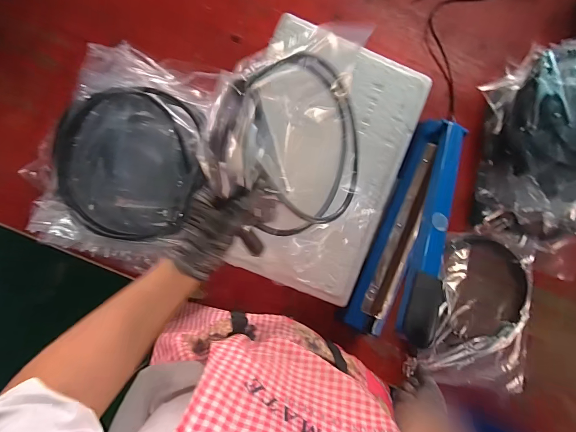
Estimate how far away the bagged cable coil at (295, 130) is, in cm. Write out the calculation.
Opposite edges: (284, 47), (284, 236)
Real span ≈ 23.5 cm
Span in pixels = 236 - 47 = 189 px
Focal length ≈ 340 px
Depth = focal length · real span / span in pixels = 340 · 23.5 / 189 = 42.3 cm
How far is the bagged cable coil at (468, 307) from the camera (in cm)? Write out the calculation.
Opposite edges: (485, 233), (462, 385)
Real span ≈ 28.8 cm
Span in pixels = √((485 - 462)² + (385 - 233)²) = 154 px
Depth = focal length · real span / span in pixels = 340 · 28.8 / 154 = 63.6 cm
